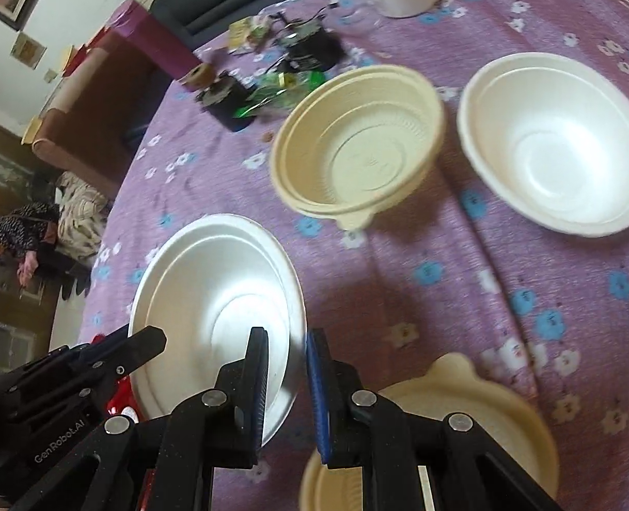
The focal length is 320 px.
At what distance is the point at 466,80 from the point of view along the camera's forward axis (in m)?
0.245

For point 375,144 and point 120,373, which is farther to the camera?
point 375,144

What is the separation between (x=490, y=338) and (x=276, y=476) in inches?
7.40

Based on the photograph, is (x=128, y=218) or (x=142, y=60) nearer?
(x=128, y=218)

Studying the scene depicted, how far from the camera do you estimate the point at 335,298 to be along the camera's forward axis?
0.795 ft

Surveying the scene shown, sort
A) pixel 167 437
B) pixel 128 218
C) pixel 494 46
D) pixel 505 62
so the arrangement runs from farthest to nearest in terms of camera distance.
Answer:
pixel 128 218
pixel 494 46
pixel 505 62
pixel 167 437

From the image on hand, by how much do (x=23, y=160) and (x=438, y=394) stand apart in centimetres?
367.8

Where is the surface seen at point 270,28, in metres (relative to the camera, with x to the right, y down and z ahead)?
(-0.065, -0.387, 0.434)

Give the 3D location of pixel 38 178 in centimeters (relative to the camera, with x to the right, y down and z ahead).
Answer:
(-283.2, -80.7, 228.5)

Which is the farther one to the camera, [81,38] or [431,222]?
[81,38]

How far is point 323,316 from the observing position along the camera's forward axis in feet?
0.793

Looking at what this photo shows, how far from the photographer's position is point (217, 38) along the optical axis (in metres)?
0.544

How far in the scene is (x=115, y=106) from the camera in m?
1.179

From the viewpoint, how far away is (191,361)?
186 millimetres

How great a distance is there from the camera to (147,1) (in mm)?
1165

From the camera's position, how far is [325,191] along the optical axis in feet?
0.892

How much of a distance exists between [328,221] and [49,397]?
0.790 ft

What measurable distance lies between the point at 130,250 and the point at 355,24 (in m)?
0.449

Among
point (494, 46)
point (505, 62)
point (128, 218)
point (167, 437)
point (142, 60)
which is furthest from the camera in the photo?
point (142, 60)

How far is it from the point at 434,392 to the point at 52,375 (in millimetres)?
234

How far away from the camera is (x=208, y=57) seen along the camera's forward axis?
0.512m

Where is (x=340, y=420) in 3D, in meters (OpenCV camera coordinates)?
(0.008, 0.043, 0.075)

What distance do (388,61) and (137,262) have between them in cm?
39.5
